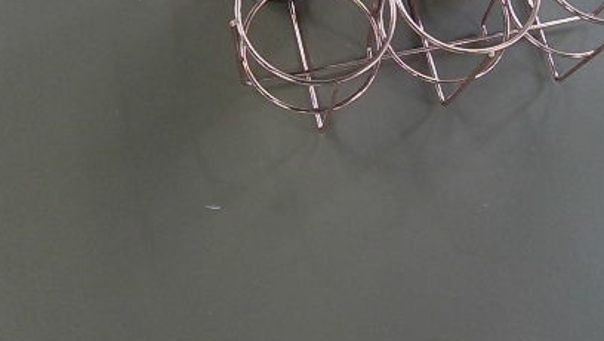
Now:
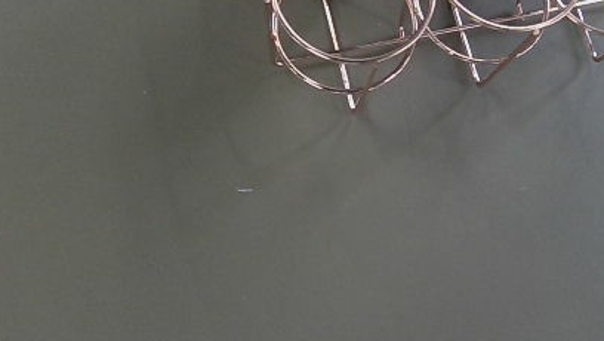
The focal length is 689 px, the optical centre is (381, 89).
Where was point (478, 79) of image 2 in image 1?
[443, 98]
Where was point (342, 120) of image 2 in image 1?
[310, 139]
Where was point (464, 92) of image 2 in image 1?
[429, 111]
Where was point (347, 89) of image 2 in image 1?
[314, 108]
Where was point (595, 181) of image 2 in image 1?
[557, 197]
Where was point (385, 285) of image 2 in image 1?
[351, 300]
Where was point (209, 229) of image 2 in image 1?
[178, 245]
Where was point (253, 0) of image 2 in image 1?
[225, 22]
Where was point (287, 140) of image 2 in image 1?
[256, 158]
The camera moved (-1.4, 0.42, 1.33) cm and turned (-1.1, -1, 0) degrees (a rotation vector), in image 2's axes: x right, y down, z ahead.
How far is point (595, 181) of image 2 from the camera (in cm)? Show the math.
Same point in image 1: (557, 197)
Lens distortion: small
With the camera's turn undone = (557, 197) rotated by (1.1, 1, 0) degrees = (569, 184)
Disparity in x = 569 - 595 = -26 px
Pixels from centre = 569 - 381 = 188 px
Depth = (focal length * move right - pixels from centre * move ahead) / disparity = (689 * (-1.4) - 188 * 1.33) / (-26) = (-964.6 - 250.04) / (-26) = -1214.64 / (-26) = 46.7 cm
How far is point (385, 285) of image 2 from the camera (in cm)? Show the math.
Same point in image 1: (351, 300)
Lens distortion: small
With the camera's turn undone = (351, 300) rotated by (1.1, 1, 0) degrees = (363, 285)
Disparity in x = 363 - 385 = -22 px
Pixels from centre = 363 - 381 = -18 px
Depth = (focal length * move right - pixels from centre * move ahead) / disparity = (689 * (-1.4) - (-18) * 1.33) / (-22) = (-964.6 - (-23.94)) / (-22) = -940.66 / (-22) = 42.8 cm
